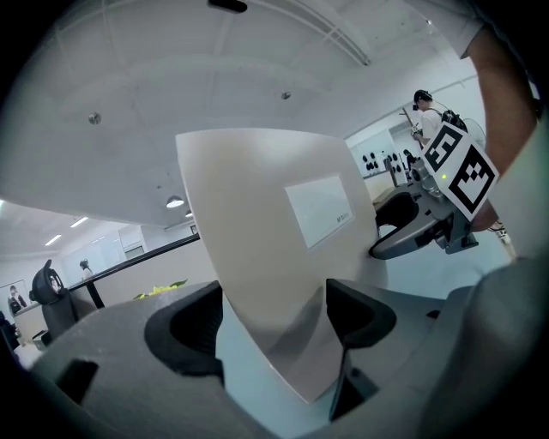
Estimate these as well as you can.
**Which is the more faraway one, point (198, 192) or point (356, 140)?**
point (356, 140)

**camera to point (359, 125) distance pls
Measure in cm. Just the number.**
229.1

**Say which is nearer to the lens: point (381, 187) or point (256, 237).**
point (256, 237)

